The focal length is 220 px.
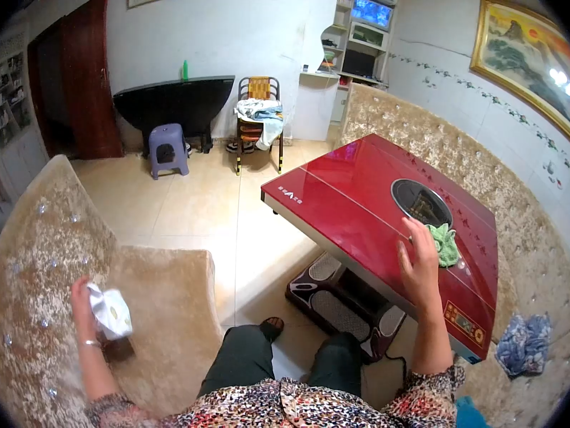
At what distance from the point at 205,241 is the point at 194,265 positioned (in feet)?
1.771

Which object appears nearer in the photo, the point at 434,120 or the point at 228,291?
the point at 228,291

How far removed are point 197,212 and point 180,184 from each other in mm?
380

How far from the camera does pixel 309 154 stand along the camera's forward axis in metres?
2.221

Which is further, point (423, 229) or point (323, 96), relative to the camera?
point (323, 96)

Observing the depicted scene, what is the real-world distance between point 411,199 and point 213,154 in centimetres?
211.4

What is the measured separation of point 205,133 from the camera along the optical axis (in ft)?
6.155

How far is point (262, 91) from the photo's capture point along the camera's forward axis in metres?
1.629

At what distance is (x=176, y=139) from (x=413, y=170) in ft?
7.347

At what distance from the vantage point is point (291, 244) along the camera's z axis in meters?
1.298

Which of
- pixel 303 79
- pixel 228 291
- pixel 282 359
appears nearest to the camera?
pixel 282 359

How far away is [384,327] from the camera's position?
2.947ft

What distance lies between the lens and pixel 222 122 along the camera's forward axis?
186.1cm

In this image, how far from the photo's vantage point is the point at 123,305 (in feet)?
1.380

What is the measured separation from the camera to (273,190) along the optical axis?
620 mm

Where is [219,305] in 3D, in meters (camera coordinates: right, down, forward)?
(-0.328, 0.457, 1.001)

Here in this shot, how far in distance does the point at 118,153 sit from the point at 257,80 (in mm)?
1734

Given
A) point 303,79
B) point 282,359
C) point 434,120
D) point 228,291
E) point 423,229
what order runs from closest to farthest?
point 423,229 < point 282,359 < point 228,291 < point 434,120 < point 303,79

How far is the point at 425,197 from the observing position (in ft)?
6.680

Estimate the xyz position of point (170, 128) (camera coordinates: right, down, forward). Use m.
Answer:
(-0.933, -0.702, 1.531)

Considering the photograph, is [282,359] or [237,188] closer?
[282,359]

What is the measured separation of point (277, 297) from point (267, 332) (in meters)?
0.198

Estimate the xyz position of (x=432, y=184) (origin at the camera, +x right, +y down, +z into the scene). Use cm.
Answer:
(145.5, -29.1, 179.0)
